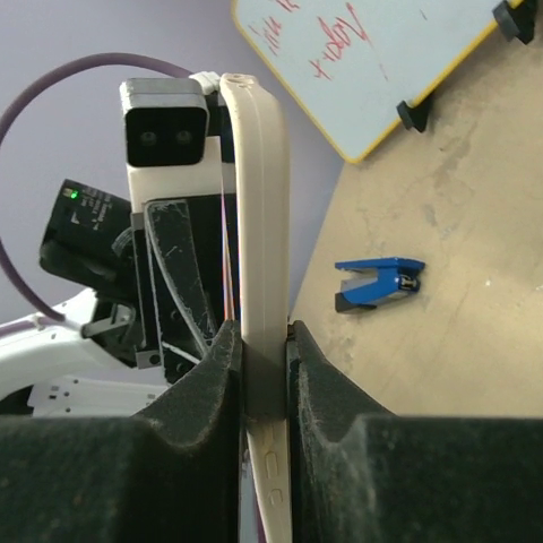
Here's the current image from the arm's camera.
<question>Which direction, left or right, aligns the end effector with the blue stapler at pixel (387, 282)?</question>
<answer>Right.</answer>
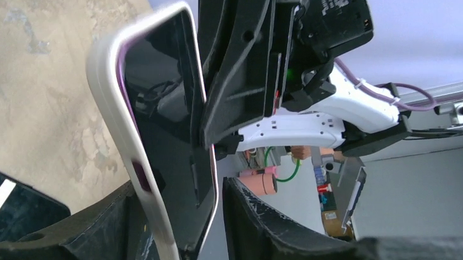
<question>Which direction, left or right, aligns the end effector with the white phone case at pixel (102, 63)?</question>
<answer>Left.</answer>
